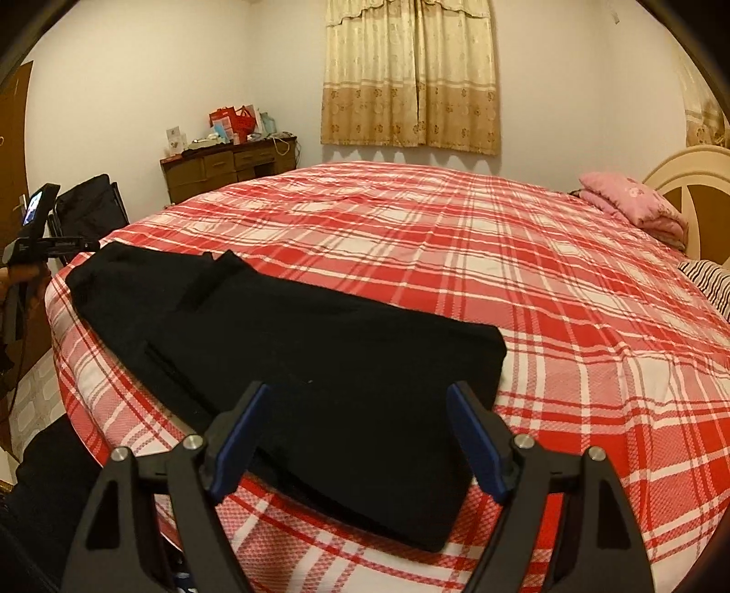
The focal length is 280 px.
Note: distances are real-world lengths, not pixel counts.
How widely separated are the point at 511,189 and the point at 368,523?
1.079m

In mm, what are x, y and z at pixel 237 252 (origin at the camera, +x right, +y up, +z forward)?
(-159, 79, 345)

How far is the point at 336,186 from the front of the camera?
718 mm

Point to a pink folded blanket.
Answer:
(634, 201)

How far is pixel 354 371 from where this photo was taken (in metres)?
0.164

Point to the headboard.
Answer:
(684, 178)

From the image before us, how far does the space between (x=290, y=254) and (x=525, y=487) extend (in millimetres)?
331

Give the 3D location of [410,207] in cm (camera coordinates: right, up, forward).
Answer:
(10.7, 20.3, 51.5)

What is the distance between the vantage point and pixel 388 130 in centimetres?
194.9

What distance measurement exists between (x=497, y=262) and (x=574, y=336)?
5.80 inches

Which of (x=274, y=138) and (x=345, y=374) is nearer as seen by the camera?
(x=345, y=374)

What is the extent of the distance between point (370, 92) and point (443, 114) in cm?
64.0

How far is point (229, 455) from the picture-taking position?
7.0 centimetres

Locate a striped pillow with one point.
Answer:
(707, 278)

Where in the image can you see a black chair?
[91,210]

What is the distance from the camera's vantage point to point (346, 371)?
16.5cm

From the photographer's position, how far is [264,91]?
2.141 m

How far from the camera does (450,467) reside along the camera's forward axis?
114 millimetres

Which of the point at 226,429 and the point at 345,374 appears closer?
the point at 226,429

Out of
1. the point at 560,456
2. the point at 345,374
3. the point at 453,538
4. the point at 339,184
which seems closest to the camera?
the point at 560,456

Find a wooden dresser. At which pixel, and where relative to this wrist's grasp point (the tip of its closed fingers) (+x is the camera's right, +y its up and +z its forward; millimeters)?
(227, 169), offset (-970, 1112, 1629)

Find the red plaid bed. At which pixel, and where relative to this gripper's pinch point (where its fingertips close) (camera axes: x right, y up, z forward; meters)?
(456, 255), offset (0.123, 0.107, 0.198)

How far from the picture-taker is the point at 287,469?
11.9 cm
